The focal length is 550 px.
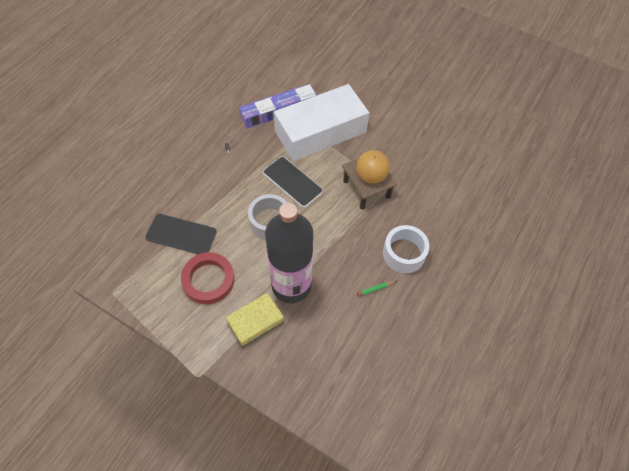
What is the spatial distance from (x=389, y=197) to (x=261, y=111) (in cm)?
39.4

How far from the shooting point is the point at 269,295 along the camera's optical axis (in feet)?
3.825

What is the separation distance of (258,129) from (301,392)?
0.678 meters

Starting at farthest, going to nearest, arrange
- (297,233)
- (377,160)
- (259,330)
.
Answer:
(377,160), (259,330), (297,233)

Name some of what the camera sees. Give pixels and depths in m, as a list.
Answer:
- sponge (255,319): 1.138 m
- box (273,104): 1.413 m

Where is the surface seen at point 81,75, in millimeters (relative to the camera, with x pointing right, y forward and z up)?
(-993, 2356, 681)

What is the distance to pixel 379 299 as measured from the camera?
1200mm

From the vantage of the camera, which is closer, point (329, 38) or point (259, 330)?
point (259, 330)

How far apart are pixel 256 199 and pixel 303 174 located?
0.150 m

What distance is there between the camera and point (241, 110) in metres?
1.401

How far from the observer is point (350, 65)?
153.7 centimetres

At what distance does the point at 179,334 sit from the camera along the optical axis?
3.780 ft

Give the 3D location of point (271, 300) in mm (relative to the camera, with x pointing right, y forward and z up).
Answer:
(-90, 1159, -136)

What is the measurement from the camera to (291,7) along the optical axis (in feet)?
8.491

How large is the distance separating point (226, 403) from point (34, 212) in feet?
3.338

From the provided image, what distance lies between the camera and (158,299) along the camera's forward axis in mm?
1189

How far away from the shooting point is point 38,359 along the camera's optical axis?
176.1 cm

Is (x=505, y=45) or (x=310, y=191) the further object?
(x=505, y=45)
